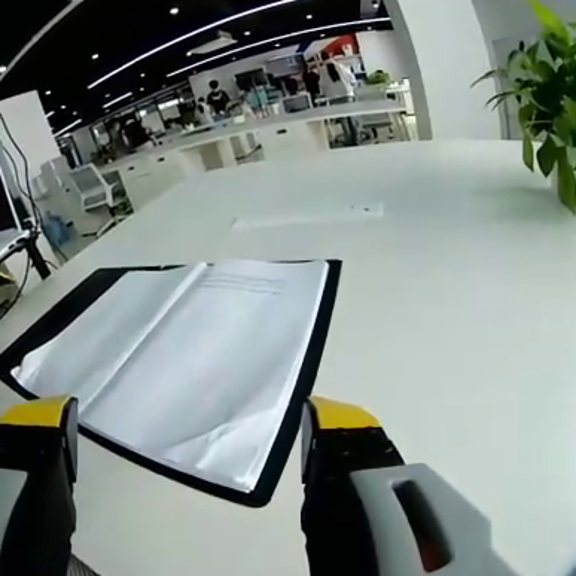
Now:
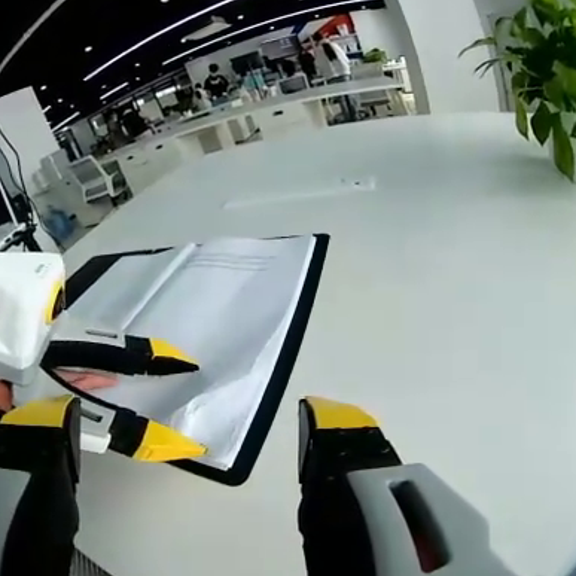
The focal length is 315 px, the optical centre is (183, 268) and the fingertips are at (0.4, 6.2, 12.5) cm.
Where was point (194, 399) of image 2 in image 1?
[218, 427]
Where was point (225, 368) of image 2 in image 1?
[245, 391]
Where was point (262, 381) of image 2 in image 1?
[282, 406]
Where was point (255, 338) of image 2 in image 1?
[272, 362]
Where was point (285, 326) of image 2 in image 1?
[301, 351]
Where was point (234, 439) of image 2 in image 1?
[255, 463]
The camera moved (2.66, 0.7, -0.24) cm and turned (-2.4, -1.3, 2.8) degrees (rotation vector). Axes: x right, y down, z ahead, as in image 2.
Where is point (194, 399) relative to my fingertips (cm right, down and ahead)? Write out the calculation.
Match in image 1: (218, 427)
Lens distortion: too large to triangulate
Depth by eye ≈ 23.1 cm
Right of the camera ≈ 0.8 cm
Down from the camera ≈ 10.3 cm
From the fingertips = (right, down, depth) - fingertips = (0.8, 10.3, 23.1) - (0.4, 6.2, 12.5) = (0.4, 4.1, 10.6) cm
Between the fingers? no
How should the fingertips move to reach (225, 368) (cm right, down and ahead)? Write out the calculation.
Match in image 1: (245, 391)
Lens distortion: too large to triangulate
Depth by eye ≈ 25.1 cm
Right of the camera ≈ 3.5 cm
Down from the camera ≈ 8.4 cm
From the fingertips = (right, down, depth) - fingertips = (3.5, 8.4, 25.1) - (0.4, 6.2, 12.5) = (3.1, 2.2, 12.6) cm
Between the fingers? no
